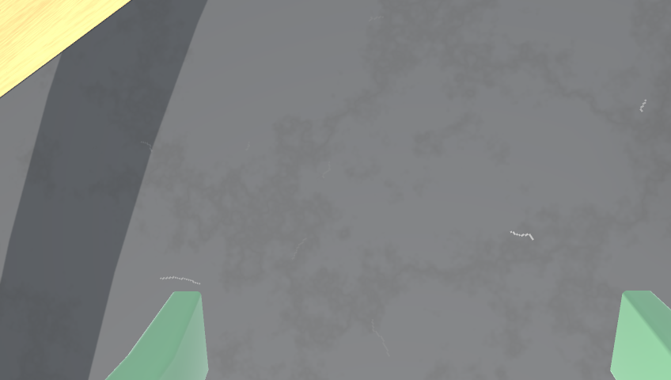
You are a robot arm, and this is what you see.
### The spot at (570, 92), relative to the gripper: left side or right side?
Right.

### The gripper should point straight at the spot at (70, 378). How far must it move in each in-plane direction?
Left: 141 mm and down: 125 mm.

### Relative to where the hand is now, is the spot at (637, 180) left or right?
Right.

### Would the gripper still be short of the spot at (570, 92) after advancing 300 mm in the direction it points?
No.

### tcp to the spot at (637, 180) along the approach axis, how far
150 mm.

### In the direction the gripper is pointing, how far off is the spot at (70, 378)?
153 mm.

